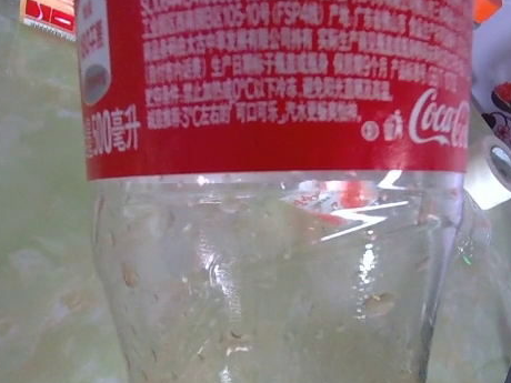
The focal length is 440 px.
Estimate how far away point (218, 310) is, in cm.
6.7
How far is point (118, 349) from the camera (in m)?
0.207
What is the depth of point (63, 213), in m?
0.217
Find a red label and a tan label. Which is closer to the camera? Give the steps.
Red label: at (206, 79), depth: about 5.8 cm
Tan label: at (46, 7), depth: about 22.2 cm
Depths: 5.8 < 22.2
Closer: red label
